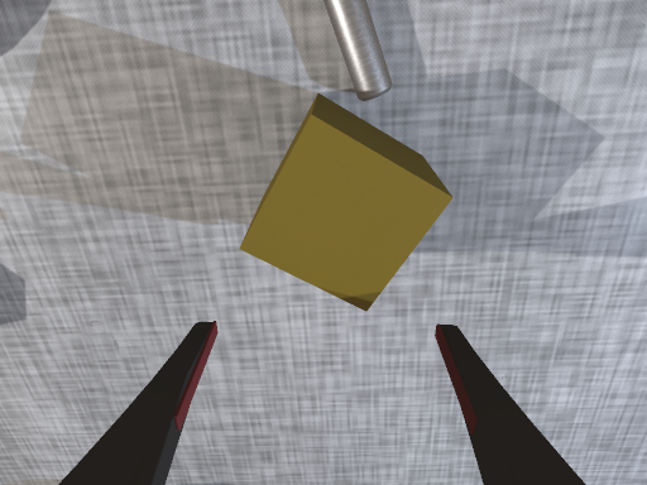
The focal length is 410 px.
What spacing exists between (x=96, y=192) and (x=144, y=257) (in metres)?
0.027

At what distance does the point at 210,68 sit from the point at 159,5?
0.064 ft

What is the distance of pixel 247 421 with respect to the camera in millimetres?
183

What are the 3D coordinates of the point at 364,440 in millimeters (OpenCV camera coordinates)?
(19, 89, 186)

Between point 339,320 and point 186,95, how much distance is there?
93mm

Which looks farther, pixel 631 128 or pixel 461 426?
pixel 461 426

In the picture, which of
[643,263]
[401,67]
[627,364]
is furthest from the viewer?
[627,364]

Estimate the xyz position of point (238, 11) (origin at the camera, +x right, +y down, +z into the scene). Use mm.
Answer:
(-23, -62, 111)

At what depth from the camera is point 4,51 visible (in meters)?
0.117

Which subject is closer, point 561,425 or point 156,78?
point 156,78

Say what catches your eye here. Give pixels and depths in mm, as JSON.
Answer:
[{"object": "block", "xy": [345, 206], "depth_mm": 96}]

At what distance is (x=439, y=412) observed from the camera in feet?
0.580

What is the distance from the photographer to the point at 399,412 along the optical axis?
177 millimetres

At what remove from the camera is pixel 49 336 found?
164 millimetres

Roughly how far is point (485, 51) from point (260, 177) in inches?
2.94

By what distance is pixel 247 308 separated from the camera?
0.155 m

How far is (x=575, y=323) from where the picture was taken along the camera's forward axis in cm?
15.4

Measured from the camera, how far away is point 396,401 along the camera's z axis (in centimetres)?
17.5
